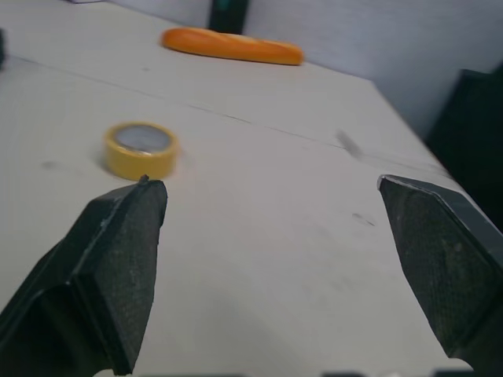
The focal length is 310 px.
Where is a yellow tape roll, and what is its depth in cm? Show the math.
Pixel: (141, 148)
Endpoints: (105, 153), (178, 149)
Size in the image = sqrt((178 - 105)^2 + (153 - 149)^2) = 73 px
Physical size: about 4.7 cm
Distance from the camera = focal length * physical size / size in the image = 310 * 4.7 / 73 = 20.0 cm
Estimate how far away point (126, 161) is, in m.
0.198
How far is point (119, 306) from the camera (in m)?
0.063
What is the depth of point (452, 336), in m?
0.064
